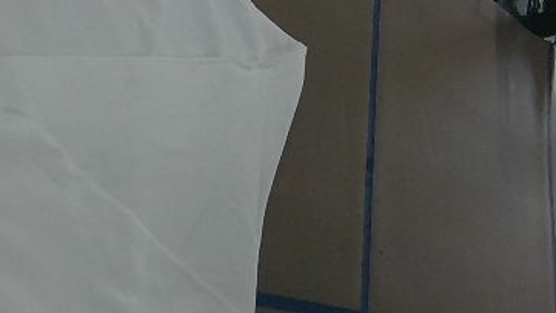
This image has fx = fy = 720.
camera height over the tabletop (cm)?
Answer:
36.6 cm
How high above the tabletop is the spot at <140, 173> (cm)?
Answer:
0.0 cm
